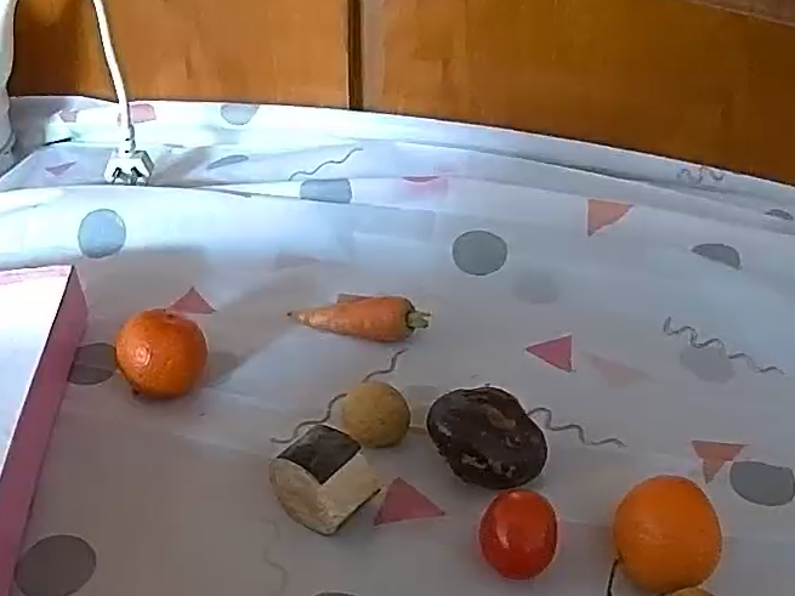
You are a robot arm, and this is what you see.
Along the image's vertical axis, the tomato at (521, 524) is displaced from the carrot in this direction: down.
For the tomato at (521, 524) to be centred across the width of the image, it must move to the left.
Horizontally in the image, the tomato at (521, 524) is, relative to the carrot, to the right.
